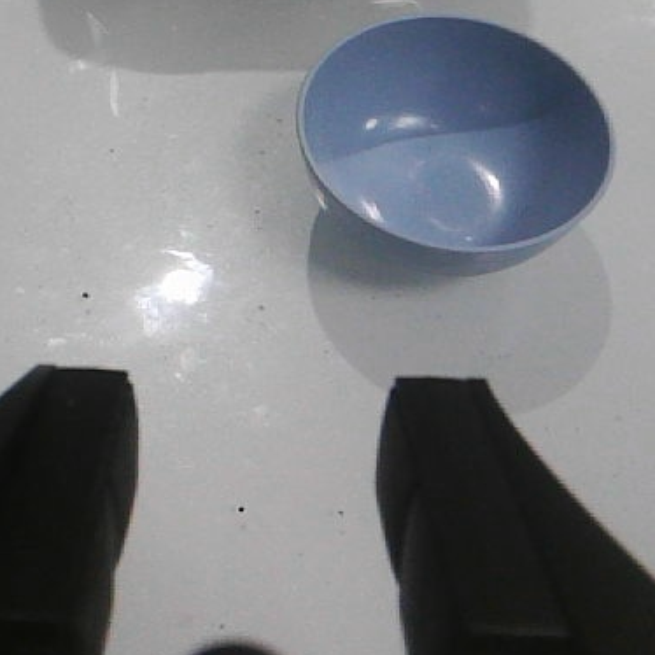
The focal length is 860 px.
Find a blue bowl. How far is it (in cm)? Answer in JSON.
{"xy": [447, 132], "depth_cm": 42.5}
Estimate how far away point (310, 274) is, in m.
0.39
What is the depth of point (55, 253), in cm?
38.9
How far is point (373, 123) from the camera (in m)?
0.42
